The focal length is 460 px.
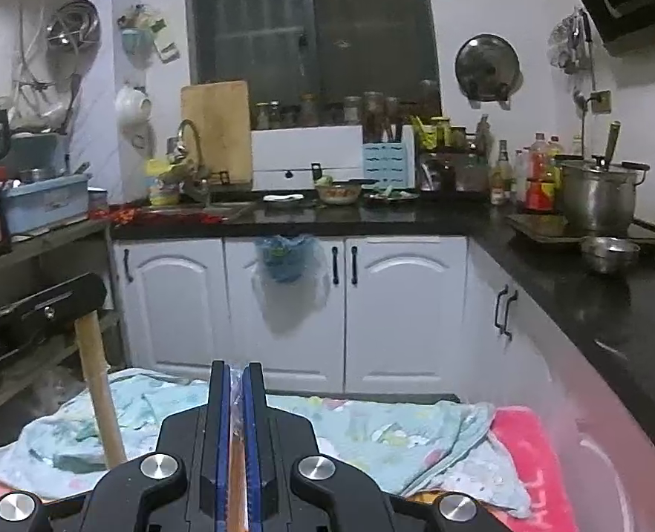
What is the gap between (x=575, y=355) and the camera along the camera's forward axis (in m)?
0.656

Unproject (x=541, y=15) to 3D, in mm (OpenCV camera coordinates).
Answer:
(1024, -1097, 1673)

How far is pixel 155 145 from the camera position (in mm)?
1979

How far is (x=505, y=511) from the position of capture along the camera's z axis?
1.582ft

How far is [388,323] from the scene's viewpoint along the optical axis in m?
1.539

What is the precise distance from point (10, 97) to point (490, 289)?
177.5cm

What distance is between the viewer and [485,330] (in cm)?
125.6

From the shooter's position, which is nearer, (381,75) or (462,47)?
(462,47)

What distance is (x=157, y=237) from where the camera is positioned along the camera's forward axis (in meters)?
1.524

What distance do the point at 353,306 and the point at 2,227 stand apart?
111.6 cm

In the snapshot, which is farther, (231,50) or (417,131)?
(231,50)

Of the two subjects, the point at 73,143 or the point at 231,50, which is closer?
the point at 73,143

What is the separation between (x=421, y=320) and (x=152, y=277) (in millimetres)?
960

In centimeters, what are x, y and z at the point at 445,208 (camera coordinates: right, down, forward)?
(44.1, -20.6, 163.6)

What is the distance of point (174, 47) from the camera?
1.866 m

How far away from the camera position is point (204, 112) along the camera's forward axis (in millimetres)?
1904

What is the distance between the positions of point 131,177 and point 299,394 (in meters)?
1.166
